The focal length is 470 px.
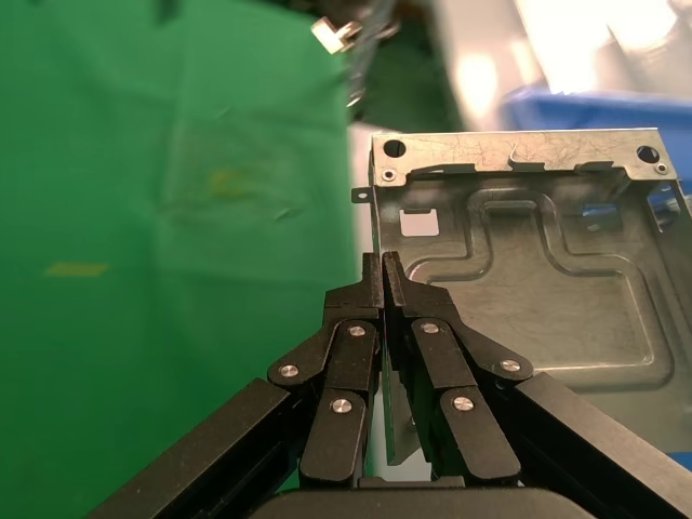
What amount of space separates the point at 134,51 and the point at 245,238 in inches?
13.36

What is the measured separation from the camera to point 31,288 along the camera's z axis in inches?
19.21

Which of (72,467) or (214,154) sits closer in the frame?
(72,467)

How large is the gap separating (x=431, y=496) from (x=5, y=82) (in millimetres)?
723

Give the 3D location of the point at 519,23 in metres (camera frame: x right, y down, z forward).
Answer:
(0.217, -0.295, 0.583)

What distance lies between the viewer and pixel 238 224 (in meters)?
0.613

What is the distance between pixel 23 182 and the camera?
0.537 m

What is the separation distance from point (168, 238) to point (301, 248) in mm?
166

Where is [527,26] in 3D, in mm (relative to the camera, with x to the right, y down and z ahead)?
(224, -288, 578)

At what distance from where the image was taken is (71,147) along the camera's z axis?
58.0cm

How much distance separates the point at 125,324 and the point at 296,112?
1.380 ft

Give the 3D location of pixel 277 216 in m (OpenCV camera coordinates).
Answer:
(-0.092, -0.057, 0.640)

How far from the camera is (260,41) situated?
0.802 m

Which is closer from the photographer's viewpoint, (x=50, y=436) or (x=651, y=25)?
(x=50, y=436)

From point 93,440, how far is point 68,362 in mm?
81

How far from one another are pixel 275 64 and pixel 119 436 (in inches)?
23.88

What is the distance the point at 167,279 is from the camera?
1.783 feet

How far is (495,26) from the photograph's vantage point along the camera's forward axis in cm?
56.7

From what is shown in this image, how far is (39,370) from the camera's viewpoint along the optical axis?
455 millimetres

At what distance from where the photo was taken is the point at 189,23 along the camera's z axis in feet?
2.501
